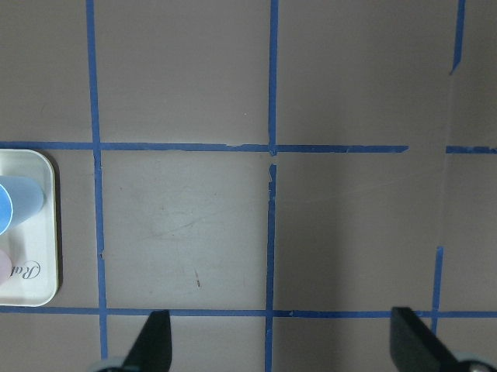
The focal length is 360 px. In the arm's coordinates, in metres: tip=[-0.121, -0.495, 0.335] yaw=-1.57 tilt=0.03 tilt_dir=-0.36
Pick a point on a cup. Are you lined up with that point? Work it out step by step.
Cup: pixel (21, 195)
Spot straight below the gripper: (259, 207)
Gap right in the picture ≈ -0.291 m
Gap up in the picture ≈ 0.030 m
Picture right, in the arm's axes = (cos(yaw), sin(yaw)) = (cos(-1.57), sin(-1.57)) = (0.001, -1.000)
Picture up, in the arm's axes = (-sin(yaw), cos(yaw)) = (1.000, 0.001)
Move = gap right × picture right + gap up × picture up = -0.291 × (0.001, -1.000) + 0.030 × (1.000, 0.001) = (0.030, 0.291) m
Goal = tip + move = (-0.121, -0.495) + (0.030, 0.291) = (-0.091, -0.204) m
Length of the move = √(0.030² + 0.291²) = 0.293 m
Lined up (within 0.02 m)? 0.293 ≥ 0.02, so no
